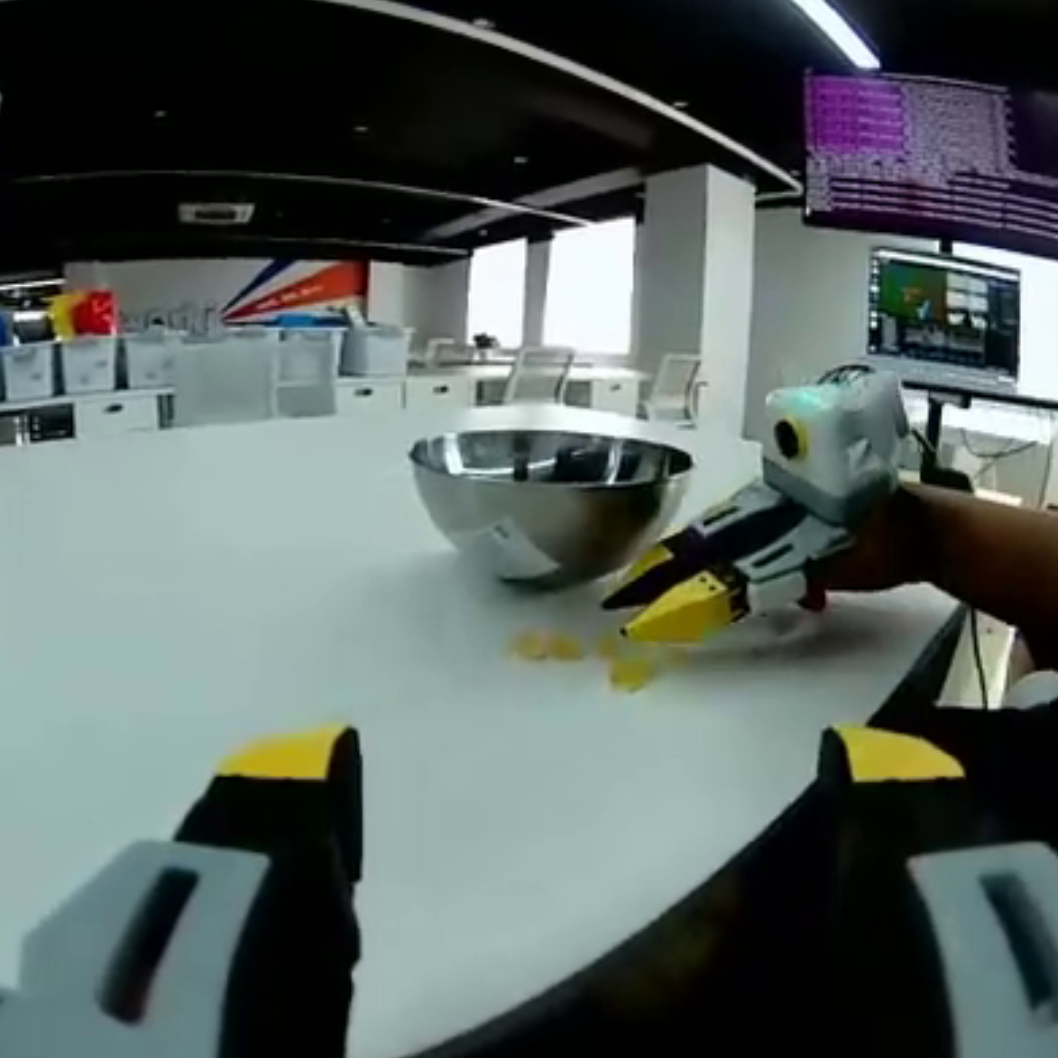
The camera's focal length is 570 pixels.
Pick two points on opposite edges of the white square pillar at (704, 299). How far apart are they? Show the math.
Physical size ≈ 104.0 cm
Edge pixels: (634, 296), (750, 301)
Apparent size = sqrt((750 - 634)^2 + (301 - 296)^2) = 116 px
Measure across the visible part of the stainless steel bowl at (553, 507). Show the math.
Physical size ≈ 15.4 cm
Edge pixels: (426, 508), (675, 508)
Apparent size = 675 - 426 = 249 px
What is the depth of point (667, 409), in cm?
383.5
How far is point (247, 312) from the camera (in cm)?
616.8
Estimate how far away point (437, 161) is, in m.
4.584
